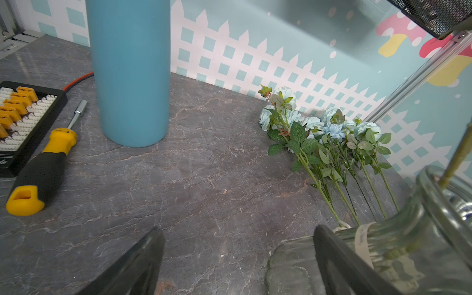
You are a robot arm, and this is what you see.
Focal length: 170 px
To tow the blue vase closer to the centre of the photo, which side of it should the rope be tied to, left or right?
right
If the camera were rotated 180 degrees about its viewing axis, would the blue vase appear to the left of the gripper?
no
